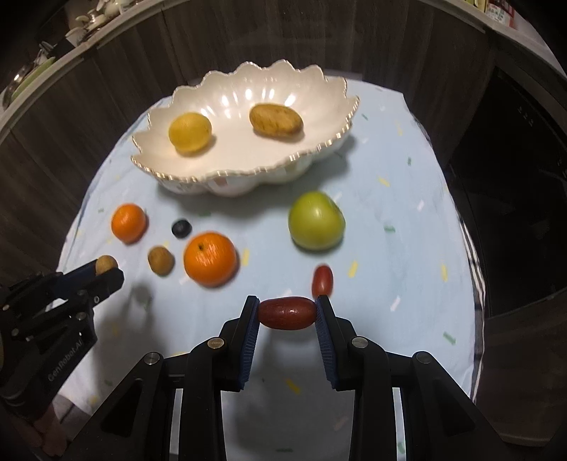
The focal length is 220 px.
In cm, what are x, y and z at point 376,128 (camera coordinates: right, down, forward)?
(13.0, -16.8, 26.8)

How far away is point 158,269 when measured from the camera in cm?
18.2

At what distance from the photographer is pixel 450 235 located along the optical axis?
18.6 cm

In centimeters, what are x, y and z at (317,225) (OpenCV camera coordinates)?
(2.3, -1.5, 16.6)

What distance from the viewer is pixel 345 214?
0.690 ft

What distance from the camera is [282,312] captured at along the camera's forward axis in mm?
107

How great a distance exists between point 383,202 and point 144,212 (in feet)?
0.89

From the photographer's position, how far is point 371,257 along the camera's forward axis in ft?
0.62

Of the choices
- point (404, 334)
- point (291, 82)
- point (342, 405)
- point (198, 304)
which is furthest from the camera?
point (291, 82)

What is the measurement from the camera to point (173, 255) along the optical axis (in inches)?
8.01

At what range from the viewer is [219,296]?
0.18 metres

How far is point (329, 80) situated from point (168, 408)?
0.35 meters

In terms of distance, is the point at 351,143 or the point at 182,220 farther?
the point at 351,143

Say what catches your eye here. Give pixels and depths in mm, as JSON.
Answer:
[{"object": "dark red oblong fruit", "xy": [286, 313], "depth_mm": 107}]

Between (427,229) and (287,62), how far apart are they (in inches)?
12.63

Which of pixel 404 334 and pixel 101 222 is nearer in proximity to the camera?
pixel 404 334

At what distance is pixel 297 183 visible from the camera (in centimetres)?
23.2

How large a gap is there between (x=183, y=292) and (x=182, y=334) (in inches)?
1.54
